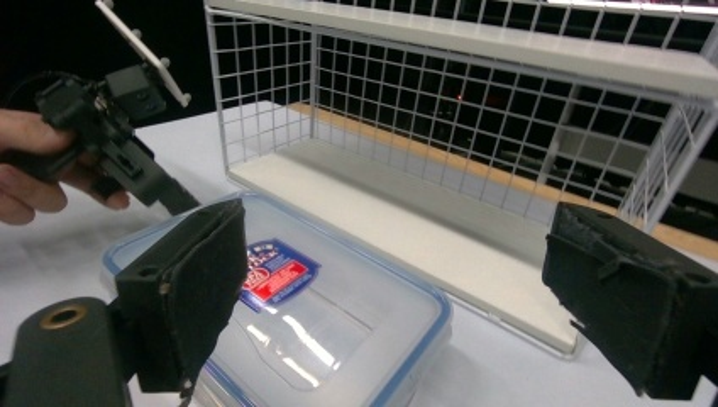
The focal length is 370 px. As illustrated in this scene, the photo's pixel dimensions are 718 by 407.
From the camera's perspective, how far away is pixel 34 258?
11.99 inches

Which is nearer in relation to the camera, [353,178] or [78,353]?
[78,353]

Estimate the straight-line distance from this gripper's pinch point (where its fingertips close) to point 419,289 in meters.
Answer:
0.16

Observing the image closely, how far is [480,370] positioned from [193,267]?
24.0cm

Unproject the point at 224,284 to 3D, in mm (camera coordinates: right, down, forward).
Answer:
(-30, 18, 83)

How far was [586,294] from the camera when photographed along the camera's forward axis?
7.7 centimetres

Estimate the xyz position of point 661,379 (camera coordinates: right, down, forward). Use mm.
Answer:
(51, 30, 62)

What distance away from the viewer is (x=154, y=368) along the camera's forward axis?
66 millimetres

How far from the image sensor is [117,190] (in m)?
0.31

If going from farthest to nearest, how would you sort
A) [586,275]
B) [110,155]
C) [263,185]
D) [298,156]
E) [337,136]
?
[337,136]
[298,156]
[263,185]
[110,155]
[586,275]

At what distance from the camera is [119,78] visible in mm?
285

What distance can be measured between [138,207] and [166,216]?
37 millimetres

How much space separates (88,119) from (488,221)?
0.36 meters

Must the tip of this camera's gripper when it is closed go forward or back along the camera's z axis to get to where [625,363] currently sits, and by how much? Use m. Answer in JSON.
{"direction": "back", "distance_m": 0.045}

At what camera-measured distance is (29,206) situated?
0.875 feet

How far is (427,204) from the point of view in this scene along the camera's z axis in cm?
41.2

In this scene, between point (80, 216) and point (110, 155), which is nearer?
point (110, 155)

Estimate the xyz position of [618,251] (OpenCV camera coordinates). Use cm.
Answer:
(4.9, 0.9, 6.9)

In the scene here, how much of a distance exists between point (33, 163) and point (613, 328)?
0.34 meters

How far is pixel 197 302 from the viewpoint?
0.232 ft

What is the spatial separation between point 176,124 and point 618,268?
64.1cm

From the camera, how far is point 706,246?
0.42m

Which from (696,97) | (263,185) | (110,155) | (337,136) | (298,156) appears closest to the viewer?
(696,97)

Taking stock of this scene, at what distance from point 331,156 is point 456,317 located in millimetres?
282

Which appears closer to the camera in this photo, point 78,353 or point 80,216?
point 78,353

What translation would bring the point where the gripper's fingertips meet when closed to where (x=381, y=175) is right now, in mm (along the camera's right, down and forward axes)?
(21, -41, 353)

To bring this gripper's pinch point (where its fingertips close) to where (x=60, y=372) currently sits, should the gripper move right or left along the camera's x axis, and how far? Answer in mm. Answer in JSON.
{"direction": "left", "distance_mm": 49}
